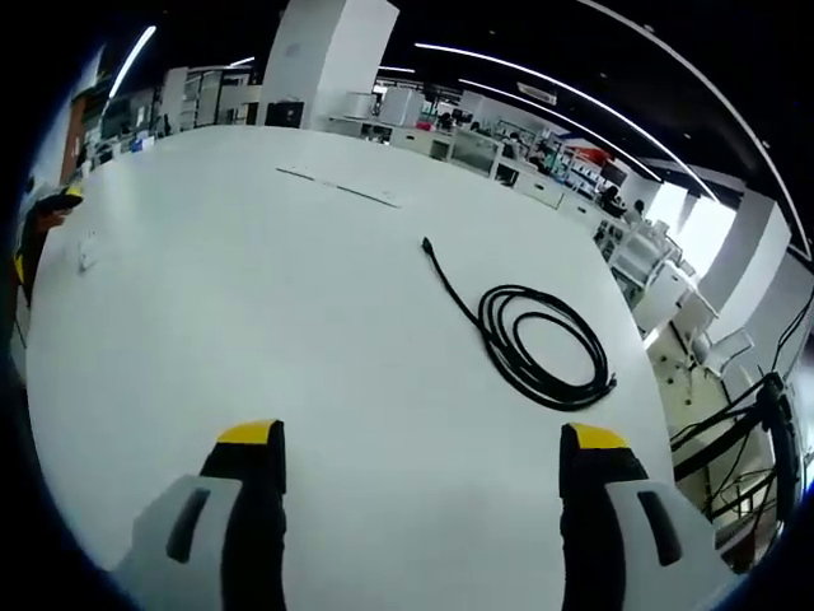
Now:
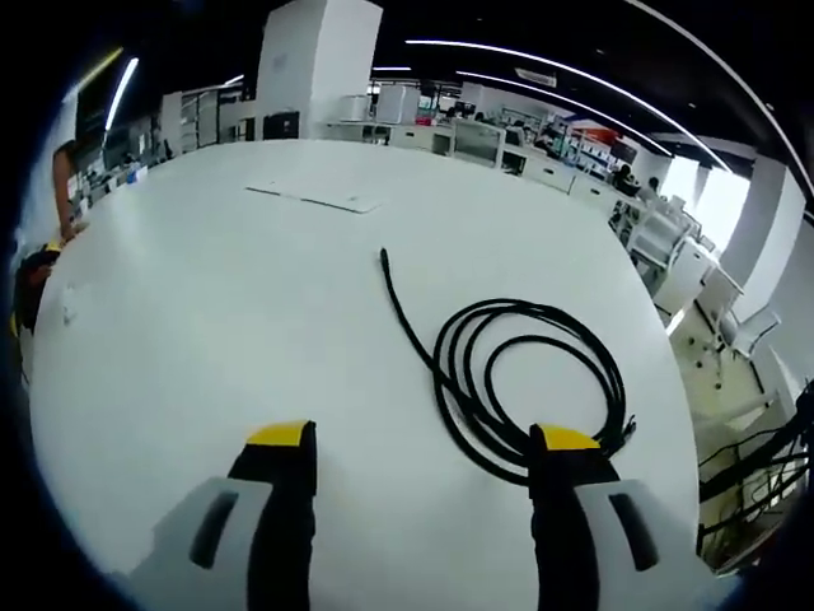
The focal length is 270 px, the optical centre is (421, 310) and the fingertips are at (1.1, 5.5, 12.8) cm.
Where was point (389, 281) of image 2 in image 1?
[436, 264]
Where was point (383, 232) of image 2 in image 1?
[417, 225]
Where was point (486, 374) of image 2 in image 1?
[515, 332]
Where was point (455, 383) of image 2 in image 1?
[498, 338]
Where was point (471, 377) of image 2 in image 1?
[506, 333]
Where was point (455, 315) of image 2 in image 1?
[487, 291]
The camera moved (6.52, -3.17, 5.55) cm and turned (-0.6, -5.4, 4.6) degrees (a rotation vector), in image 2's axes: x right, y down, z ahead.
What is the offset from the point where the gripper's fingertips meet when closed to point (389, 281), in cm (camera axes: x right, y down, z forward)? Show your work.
In image 1: (436, 264)
Lens distortion: small
Corrected for the turn = (436, 264) rotated by (0.6, 5.4, -4.6) degrees = (458, 259)
Parallax in x = 458 - 389 = 69 px
Pixels from centre = 458 - 421 = 37 px
Depth = (focal length × move right - pixels from centre × move ahead) / parallax = (270 × 6.52 - 37 × 5.55) / 69 = (1760.4 - 205.35) / 69 = 1555.05 / 69 = 22.5 cm
Right of the camera = (x - centre x) × depth / focal length = (389 - 421) × 22.5 / 270 = -2.7 cm
Down from the camera = (y - centre y) × depth / focal length = (281 - 310) × 22.5 / 270 = -2.4 cm
From the fingertips = (right, down, depth) - fingertips = (-2.7, -2.4, 22.5) - (1.1, 5.5, 12.8) = (-3.8, -7.9, 9.7) cm
Between the fingers? no
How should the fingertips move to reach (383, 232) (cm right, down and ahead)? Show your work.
In image 1: (417, 225)
Lens distortion: small
Corrected for the turn = (417, 225) rotated by (0.6, 5.4, -4.6) degrees = (436, 221)
Parallax in x = 436 - 383 = 53 px
Pixels from centre = 436 - 421 = 15 px
Depth = (focal length × move right - pixels from centre × move ahead) / parallax = (270 × 6.52 - 15 × 5.55) / 53 = (1760.4 - 83.25) / 53 = 1677.15 / 53 = 31.6 cm
Right of the camera ≈ -4.6 cm
Down from the camera ≈ -9.6 cm
From the fingertips = (right, down, depth) - fingertips = (-4.6, -9.6, 31.6) - (1.1, 5.5, 12.8) = (-5.7, -15.1, 18.8) cm
Between the fingers? no
